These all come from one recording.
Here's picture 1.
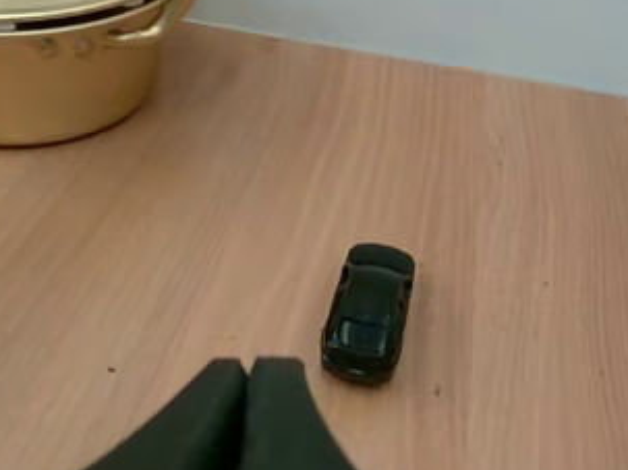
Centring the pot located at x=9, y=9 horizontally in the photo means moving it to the right.
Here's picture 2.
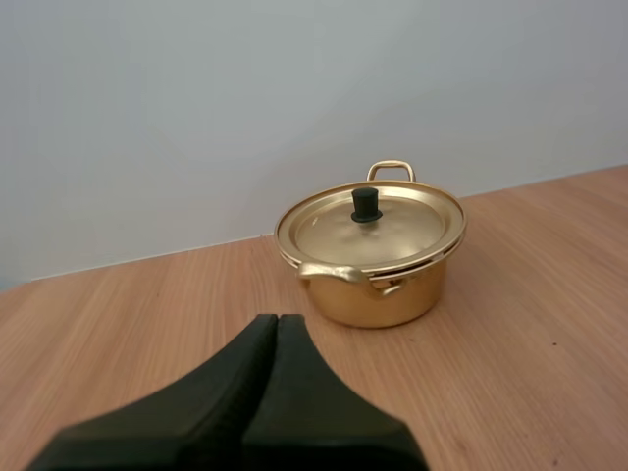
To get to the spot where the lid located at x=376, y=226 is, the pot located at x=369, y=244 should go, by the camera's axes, 0.9 cm right, 1.5 cm up and 2.1 cm forward.
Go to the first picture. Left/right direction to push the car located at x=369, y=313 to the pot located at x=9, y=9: left.
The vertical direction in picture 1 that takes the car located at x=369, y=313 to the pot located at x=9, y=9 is up.
